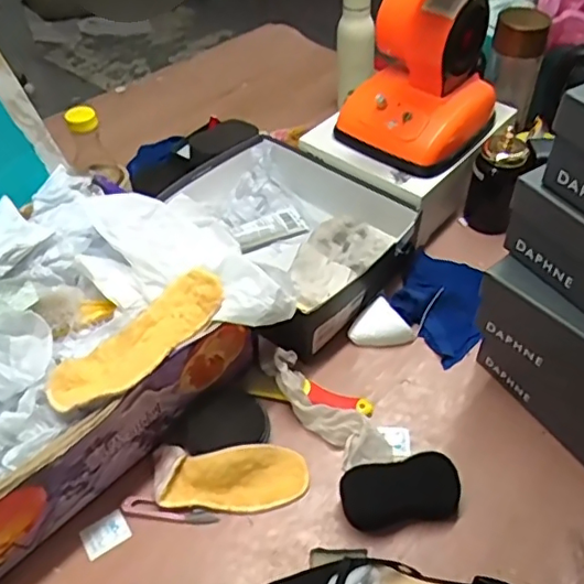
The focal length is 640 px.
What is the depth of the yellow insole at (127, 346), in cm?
65.1
